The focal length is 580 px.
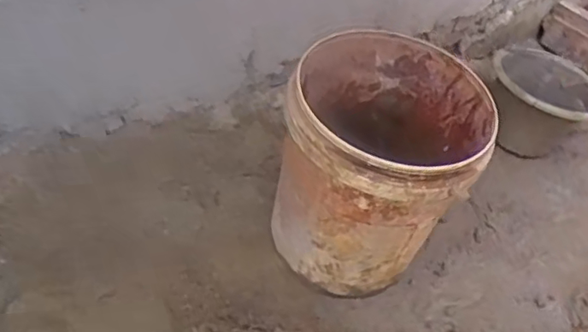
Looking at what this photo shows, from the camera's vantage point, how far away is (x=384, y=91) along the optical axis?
1.015m

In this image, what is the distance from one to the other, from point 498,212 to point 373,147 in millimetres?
337

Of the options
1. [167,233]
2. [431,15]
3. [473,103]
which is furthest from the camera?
[431,15]

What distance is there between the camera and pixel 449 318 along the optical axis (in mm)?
1017

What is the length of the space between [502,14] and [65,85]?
1.063m

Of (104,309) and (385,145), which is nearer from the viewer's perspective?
(104,309)

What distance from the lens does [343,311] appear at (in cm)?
100.3

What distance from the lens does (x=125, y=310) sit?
0.810 m

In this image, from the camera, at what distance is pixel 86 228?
0.979 metres

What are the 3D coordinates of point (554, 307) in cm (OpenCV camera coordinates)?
(47.5, 25.8, 105.8)

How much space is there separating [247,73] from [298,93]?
1.019ft

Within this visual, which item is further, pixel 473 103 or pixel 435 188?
pixel 473 103

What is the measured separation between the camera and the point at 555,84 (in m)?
1.376

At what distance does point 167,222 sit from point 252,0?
41.8cm

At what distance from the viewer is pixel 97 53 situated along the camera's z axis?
0.931m

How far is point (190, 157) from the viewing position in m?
1.121

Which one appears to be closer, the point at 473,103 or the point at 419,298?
the point at 473,103

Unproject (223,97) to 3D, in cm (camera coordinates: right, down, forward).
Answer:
(-13.7, -13.2, 112.2)

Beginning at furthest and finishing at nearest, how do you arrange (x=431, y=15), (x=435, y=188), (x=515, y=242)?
(x=431, y=15) → (x=515, y=242) → (x=435, y=188)

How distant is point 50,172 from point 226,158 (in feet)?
1.064

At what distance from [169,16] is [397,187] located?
479mm

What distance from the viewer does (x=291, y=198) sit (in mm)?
886

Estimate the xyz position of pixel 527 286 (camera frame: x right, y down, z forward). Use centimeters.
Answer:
(44.1, 22.6, 109.2)
